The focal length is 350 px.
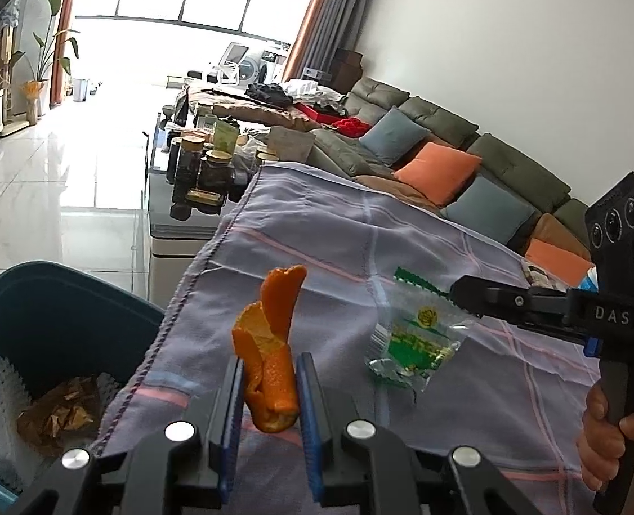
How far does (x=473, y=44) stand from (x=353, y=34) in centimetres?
172.7

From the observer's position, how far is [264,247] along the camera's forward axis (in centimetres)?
27.3

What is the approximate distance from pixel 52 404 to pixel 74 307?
3.89 inches

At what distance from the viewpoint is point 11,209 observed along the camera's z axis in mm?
1219

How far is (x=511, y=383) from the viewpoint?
25.2 centimetres

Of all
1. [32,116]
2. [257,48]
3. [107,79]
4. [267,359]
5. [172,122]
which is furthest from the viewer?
[257,48]

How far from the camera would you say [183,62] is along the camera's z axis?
3.924 metres

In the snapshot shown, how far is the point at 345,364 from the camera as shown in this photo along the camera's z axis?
0.648 feet

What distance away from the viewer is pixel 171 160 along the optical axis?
1143 millimetres

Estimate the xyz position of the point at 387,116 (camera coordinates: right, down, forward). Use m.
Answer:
(0.537, -1.029, 2.372)

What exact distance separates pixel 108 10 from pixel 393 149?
14.070 ft

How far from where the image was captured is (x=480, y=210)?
5.469 ft

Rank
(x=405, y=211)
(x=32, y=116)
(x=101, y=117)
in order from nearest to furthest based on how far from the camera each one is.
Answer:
(x=405, y=211), (x=32, y=116), (x=101, y=117)

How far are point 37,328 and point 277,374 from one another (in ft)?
0.908

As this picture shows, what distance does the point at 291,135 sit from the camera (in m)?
1.175

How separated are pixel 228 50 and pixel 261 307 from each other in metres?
3.994

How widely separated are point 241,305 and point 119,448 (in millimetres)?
118

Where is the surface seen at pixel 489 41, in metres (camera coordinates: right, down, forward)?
(1.362, -1.639, 2.032)

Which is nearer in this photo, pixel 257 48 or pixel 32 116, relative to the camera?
pixel 32 116

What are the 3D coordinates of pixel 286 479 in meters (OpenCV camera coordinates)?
(-0.011, 0.098, 0.131)

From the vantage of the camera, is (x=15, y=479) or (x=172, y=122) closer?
(x=15, y=479)

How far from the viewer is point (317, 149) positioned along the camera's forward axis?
223.5 cm

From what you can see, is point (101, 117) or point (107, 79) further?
point (107, 79)
